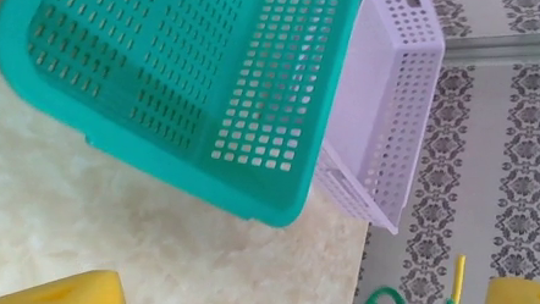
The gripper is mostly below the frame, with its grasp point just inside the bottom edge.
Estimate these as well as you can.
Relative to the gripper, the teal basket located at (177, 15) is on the left.
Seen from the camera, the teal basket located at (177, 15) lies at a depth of 16.1 in.
